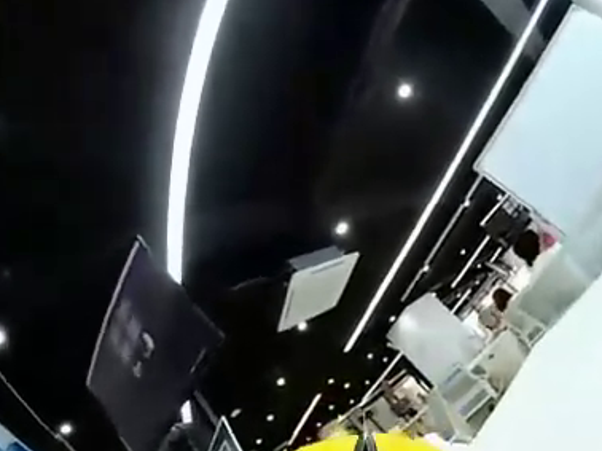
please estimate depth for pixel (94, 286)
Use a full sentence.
Pixel (94, 286) appears at a camera distance of 242.9 cm.
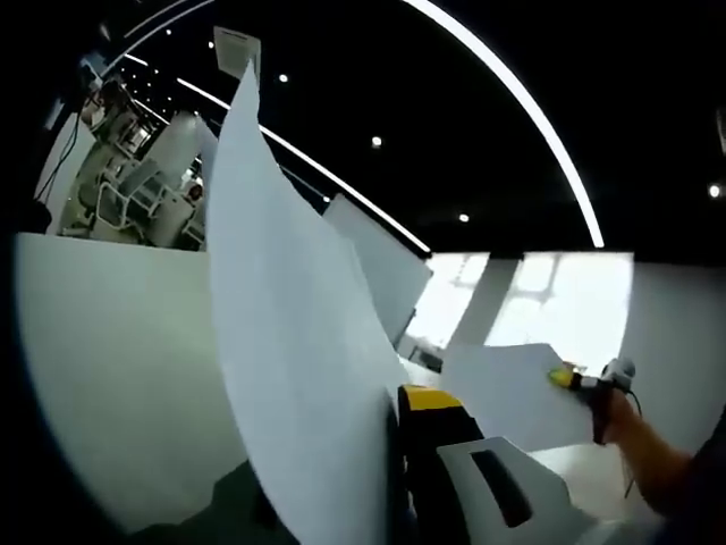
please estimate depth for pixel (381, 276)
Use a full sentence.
Pixel (381, 276) appears at a camera distance of 152.5 cm.
